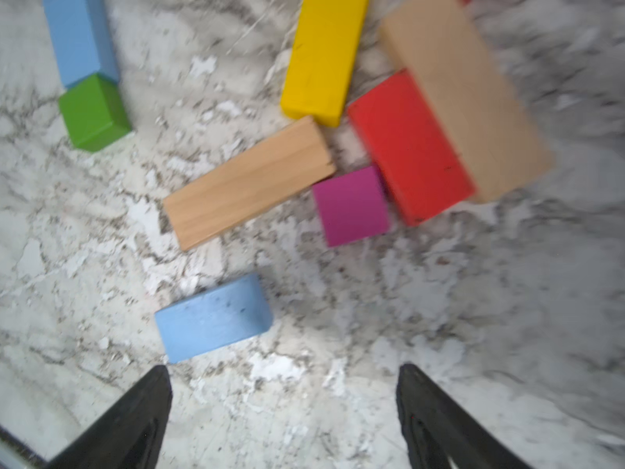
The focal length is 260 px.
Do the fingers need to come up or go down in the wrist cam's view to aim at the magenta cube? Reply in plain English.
That's a move up.
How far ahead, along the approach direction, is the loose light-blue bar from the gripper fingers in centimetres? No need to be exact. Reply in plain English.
About 4 cm.
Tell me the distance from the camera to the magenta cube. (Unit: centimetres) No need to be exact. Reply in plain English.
It's roughly 12 cm from the lens.
